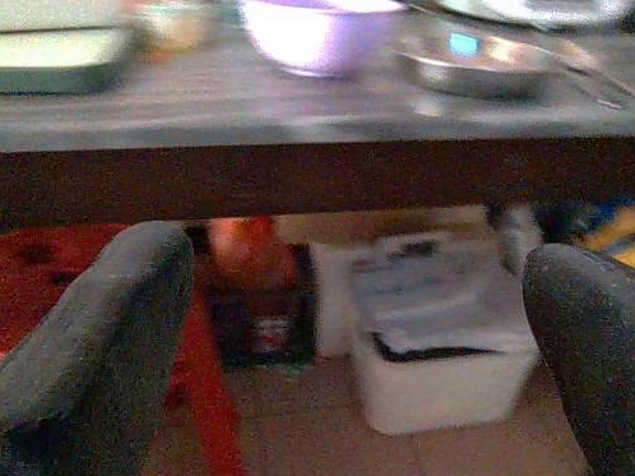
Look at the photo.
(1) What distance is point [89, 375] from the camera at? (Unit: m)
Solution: 0.061 m
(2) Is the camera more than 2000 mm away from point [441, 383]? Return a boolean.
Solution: False
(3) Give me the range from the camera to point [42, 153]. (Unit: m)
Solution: 0.347 m
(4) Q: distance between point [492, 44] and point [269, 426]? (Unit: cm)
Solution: 79.4 cm
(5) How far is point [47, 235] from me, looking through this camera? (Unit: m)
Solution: 0.716 m
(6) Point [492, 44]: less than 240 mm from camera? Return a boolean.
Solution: False
